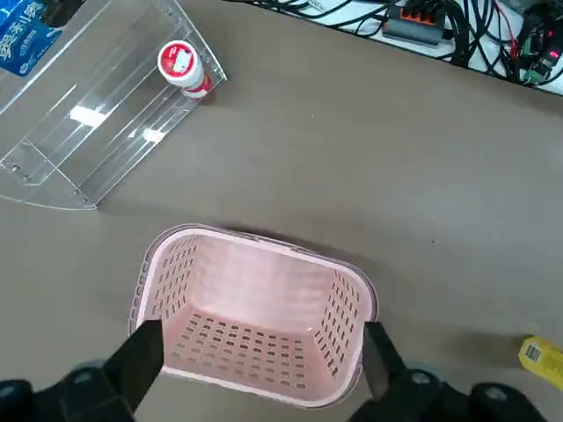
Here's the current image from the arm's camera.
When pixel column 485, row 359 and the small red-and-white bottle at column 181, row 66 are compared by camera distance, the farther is pixel column 485, row 359.
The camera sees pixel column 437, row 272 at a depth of 61 cm.
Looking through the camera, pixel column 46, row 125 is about 56 cm away.
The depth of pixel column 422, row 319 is 61 cm.
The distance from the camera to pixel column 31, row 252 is 59 cm.
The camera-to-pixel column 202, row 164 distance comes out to 58 cm.
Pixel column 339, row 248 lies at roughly 60 cm from the camera.
